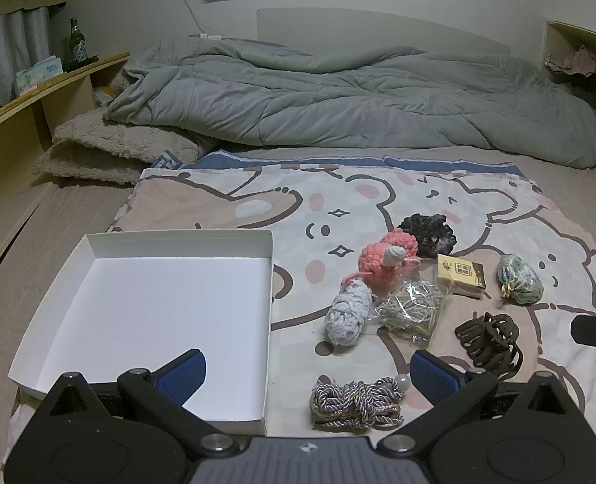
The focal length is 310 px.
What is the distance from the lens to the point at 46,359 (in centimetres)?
29.0

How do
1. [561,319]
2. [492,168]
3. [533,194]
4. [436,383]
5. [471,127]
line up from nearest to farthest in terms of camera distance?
[436,383]
[561,319]
[533,194]
[492,168]
[471,127]

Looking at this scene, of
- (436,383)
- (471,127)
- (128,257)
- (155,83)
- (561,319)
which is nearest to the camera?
(436,383)

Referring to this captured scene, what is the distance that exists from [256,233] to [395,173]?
354 mm

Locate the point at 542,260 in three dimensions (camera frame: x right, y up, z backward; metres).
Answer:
(0.434, -0.017, -0.427)

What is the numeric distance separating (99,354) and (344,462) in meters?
0.377

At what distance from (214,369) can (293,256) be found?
206 mm

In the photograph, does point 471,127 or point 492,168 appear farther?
point 471,127

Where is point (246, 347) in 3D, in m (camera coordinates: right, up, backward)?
(-0.059, -0.119, -0.334)

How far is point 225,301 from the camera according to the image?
38.7 cm

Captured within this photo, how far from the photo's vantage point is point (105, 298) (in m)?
0.382

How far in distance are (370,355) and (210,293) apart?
8.71 inches

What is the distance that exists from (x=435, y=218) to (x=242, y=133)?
20.57 inches

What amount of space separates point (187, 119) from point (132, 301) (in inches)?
19.58

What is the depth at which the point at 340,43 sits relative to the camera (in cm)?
105.3

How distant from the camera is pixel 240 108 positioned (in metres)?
0.722

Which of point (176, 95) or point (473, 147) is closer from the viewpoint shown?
point (176, 95)

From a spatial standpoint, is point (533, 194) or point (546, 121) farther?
point (546, 121)

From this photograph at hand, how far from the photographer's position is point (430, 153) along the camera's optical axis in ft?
2.518

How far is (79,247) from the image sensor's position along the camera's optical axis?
1.312ft

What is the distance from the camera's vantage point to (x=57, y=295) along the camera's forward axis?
34.1 centimetres

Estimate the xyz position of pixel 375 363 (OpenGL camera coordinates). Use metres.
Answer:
(0.084, -0.130, -0.310)

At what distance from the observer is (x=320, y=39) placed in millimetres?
1052
